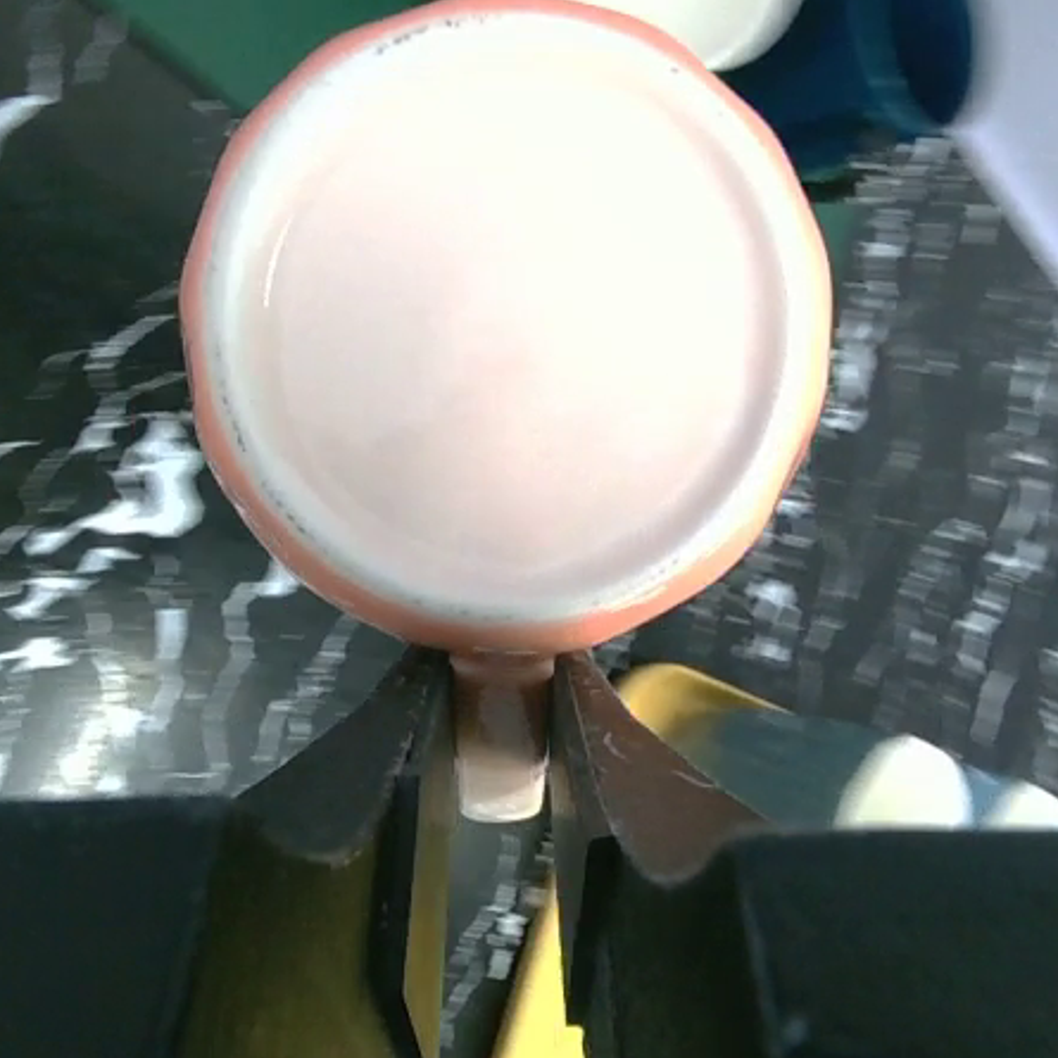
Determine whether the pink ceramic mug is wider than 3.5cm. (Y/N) Y.
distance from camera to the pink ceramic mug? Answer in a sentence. Seen from the camera, the pink ceramic mug lies at a depth of 10.7cm.
